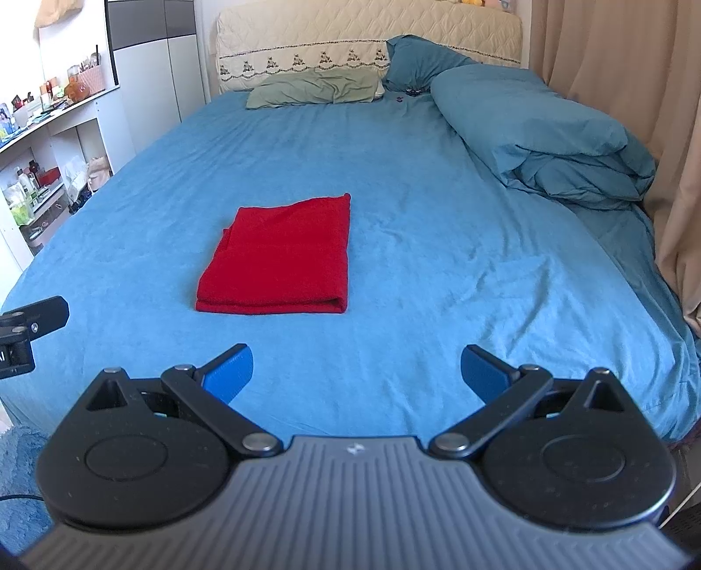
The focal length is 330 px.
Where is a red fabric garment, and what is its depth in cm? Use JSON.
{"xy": [278, 260], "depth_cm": 51.9}
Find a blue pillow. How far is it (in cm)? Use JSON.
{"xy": [417, 60], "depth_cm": 141.1}
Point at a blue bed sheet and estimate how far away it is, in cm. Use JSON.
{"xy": [456, 258], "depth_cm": 54.0}
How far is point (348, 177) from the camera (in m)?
0.780
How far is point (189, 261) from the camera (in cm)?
53.8
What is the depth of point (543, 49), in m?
1.069
